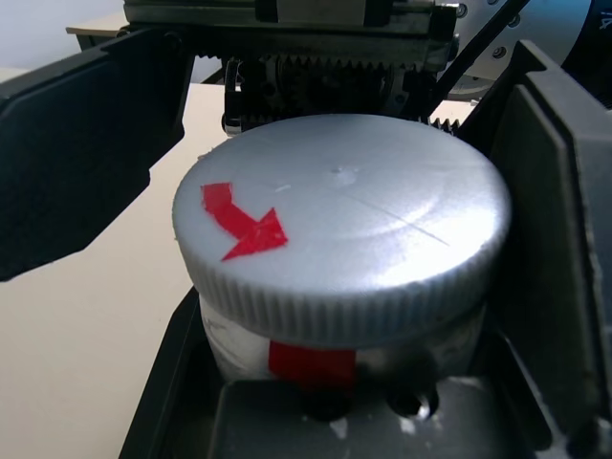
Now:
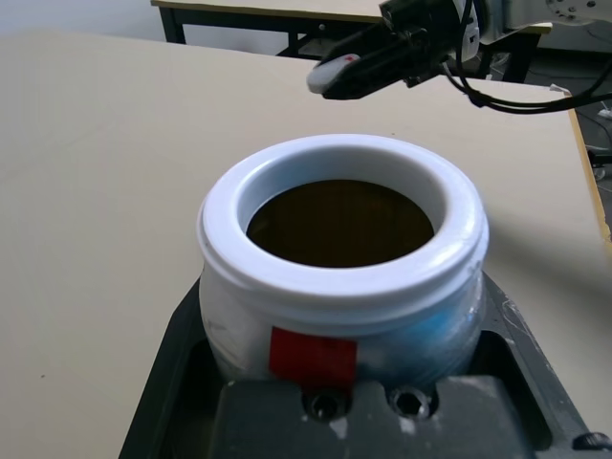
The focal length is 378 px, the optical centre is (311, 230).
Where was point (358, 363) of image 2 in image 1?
on the gripper
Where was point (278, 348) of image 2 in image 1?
on the gripper
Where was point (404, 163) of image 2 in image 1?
moved
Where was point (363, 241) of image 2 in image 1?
moved
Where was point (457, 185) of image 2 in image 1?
moved
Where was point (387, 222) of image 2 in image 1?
moved
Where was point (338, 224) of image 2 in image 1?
moved
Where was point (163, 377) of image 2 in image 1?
on the gripper
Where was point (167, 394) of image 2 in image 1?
on the gripper
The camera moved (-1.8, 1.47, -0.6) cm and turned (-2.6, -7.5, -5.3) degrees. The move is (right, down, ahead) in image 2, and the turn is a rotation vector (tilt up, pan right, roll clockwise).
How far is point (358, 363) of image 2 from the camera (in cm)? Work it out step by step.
Match in image 1: it moves with the camera, so can't triangulate
Depth ≈ 6.5 cm
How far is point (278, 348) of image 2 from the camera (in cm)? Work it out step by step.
Match in image 1: it moves with the camera, so can't triangulate
Depth ≈ 6.6 cm
